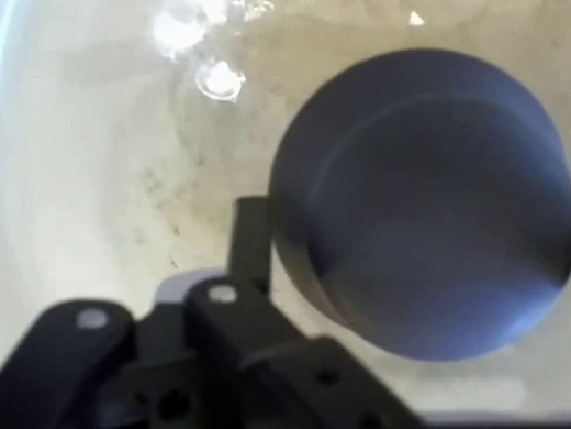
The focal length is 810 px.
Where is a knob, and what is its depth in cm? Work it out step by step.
Pixel: (427, 209)
Edges: (294, 119), (564, 285)
Apparent size = √((564 - 294)² + (285 - 119)²) = 317 px
True size ≈ 6.5 cm
Distance = focal length · true size / apparent size = 810 · 6.5 / 317 = 16.6 cm
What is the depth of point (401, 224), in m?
0.16
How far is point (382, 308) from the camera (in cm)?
16.3
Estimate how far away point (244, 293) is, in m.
0.12
